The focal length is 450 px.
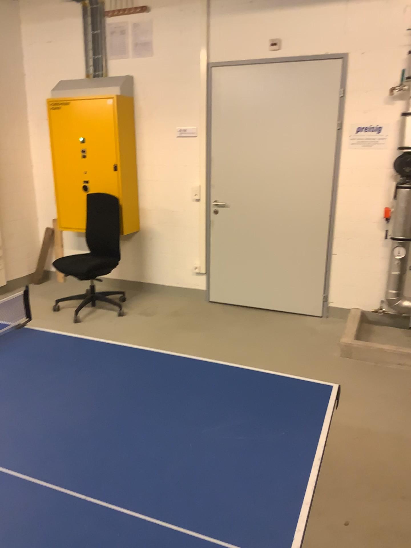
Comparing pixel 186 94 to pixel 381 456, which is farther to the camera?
pixel 186 94

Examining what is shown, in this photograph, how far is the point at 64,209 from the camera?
15.4ft

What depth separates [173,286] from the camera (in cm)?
481

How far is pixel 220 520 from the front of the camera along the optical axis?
98cm

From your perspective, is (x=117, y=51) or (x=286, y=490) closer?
(x=286, y=490)

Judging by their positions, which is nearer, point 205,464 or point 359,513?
point 205,464

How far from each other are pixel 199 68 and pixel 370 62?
4.82 feet

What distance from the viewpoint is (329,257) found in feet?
13.4

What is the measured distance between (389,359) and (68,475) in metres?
2.80

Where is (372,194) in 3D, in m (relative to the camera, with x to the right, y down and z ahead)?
(1.41, -0.61, 3.81)

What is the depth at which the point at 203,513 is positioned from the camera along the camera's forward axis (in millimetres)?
990

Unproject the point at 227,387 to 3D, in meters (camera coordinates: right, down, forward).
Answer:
(0.07, 0.40, 1.51)

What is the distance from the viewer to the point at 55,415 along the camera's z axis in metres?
1.35

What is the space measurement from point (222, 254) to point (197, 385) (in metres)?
2.97

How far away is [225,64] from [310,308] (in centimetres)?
233

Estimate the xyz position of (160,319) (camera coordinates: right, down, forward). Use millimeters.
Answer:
(-409, 473, 4219)

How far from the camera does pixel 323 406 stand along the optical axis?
4.58ft

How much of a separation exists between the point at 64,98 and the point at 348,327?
3353mm

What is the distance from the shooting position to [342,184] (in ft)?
12.8

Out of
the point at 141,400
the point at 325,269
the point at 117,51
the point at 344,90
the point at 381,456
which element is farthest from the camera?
the point at 117,51

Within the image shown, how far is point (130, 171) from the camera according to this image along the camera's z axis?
4586 millimetres

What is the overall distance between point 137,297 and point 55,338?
2838mm

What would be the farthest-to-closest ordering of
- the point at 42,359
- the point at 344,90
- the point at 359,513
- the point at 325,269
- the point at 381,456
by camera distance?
the point at 325,269 > the point at 344,90 > the point at 381,456 > the point at 359,513 > the point at 42,359
